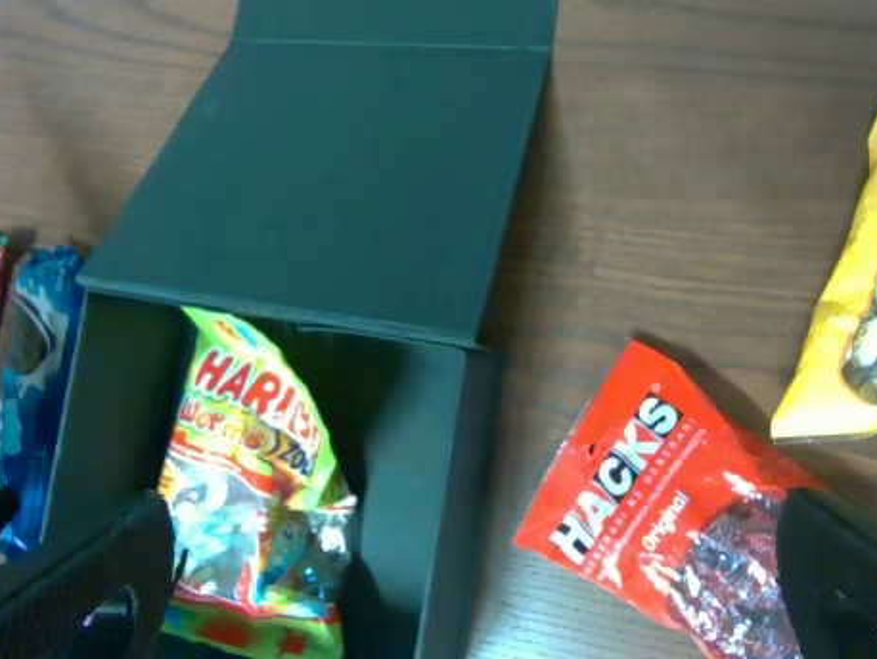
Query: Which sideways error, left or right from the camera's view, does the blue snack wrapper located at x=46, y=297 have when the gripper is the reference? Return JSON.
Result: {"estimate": "left"}
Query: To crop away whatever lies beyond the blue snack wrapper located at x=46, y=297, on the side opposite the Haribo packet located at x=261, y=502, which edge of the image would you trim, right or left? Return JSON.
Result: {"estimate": "left"}
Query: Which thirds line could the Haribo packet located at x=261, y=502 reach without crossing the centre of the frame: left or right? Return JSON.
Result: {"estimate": "left"}
